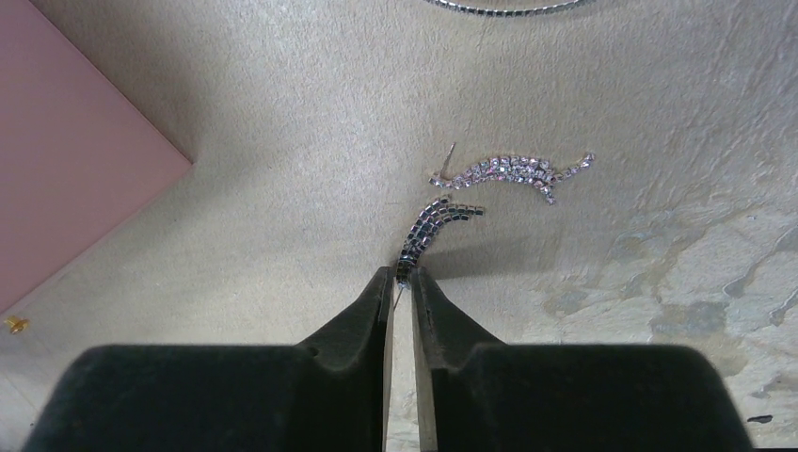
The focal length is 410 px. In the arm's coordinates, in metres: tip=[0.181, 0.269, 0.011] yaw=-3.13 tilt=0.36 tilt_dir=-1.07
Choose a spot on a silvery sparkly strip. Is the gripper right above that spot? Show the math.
Silvery sparkly strip: pixel (444, 212)
Spot straight below the gripper: (403, 268)
Gap right in the picture ≈ 0.013 m
Gap up in the picture ≈ 0.026 m
Picture right, in the arm's axes = (cos(yaw), sin(yaw)) = (cos(-3.13), sin(-3.13)) = (-1.000, -0.012)
Picture up, in the arm's axes = (-sin(yaw), cos(yaw)) = (0.012, -1.000)
Move = gap right · picture right + gap up · picture up = 0.013 · (-1.000, -0.012) + 0.026 · (0.012, -1.000) = (-0.013, -0.026) m
New position = tip + move = (0.181, 0.269) + (-0.013, -0.026) = (0.168, 0.243) m
Length of the move = √((-0.013)² + (-0.026)²) = 0.029 m
Lined up (within 0.02 m)? 0.029 ≥ 0.02, so no
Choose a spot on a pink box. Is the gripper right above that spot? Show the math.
Pink box: pixel (89, 162)
Spot straight below the gripper: (403, 268)
Gap right in the picture ≈ -0.081 m
Gap up in the picture ≈ 0.050 m
Picture right, in the arm's axes = (cos(yaw), sin(yaw)) = (cos(-3.13), sin(-3.13)) = (-1.000, -0.012)
Picture up, in the arm's axes = (-sin(yaw), cos(yaw)) = (0.012, -1.000)
Move = gap right · picture right + gap up · picture up = -0.081 · (-1.000, -0.012) + 0.050 · (0.012, -1.000) = (0.082, -0.049) m
New position = tip + move = (0.181, 0.269) + (0.082, -0.049) = (0.263, 0.220) m
Length of the move = √(0.082² + (-0.049)²) = 0.096 m
Lined up (within 0.02 m)? 0.096 ≥ 0.02, so no
